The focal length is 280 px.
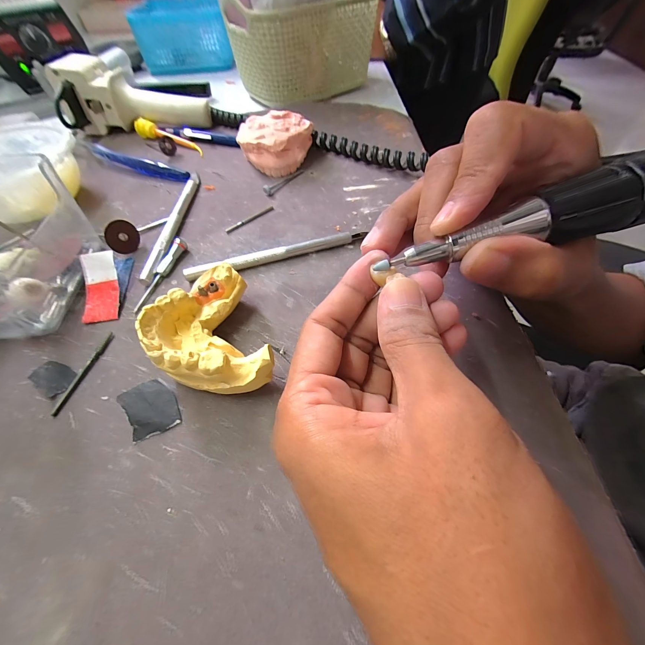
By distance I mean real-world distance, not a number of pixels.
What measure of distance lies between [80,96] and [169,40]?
8.07 inches

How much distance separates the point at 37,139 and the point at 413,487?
0.355 metres

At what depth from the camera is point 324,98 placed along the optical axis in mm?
353

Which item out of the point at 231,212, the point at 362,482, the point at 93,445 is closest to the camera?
the point at 362,482

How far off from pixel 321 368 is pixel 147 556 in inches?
4.01

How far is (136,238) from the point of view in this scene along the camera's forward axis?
0.682 ft

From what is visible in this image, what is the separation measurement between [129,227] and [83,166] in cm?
16.3

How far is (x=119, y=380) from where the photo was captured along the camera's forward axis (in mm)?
152

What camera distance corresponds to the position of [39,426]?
0.140 meters

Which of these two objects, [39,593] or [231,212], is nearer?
[39,593]

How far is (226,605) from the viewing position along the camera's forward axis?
10.3 centimetres

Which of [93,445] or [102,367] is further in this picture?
[102,367]

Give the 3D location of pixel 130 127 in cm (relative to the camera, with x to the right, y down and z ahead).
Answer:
(-21.4, -21.7, 31.5)

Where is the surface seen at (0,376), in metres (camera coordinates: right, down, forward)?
(-0.180, 0.030, 0.158)

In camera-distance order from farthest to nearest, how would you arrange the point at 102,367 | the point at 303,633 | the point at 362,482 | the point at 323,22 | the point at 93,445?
1. the point at 323,22
2. the point at 102,367
3. the point at 93,445
4. the point at 303,633
5. the point at 362,482

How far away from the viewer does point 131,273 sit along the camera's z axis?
196 millimetres

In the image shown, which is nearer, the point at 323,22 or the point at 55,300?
the point at 55,300

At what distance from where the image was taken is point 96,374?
0.155 meters

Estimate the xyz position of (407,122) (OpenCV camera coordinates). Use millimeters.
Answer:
(93, -219, 313)

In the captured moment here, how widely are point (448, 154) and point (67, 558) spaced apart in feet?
0.734

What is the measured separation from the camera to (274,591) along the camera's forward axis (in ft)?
0.342

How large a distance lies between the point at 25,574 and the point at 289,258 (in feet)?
0.628

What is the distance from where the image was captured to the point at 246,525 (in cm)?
11.5
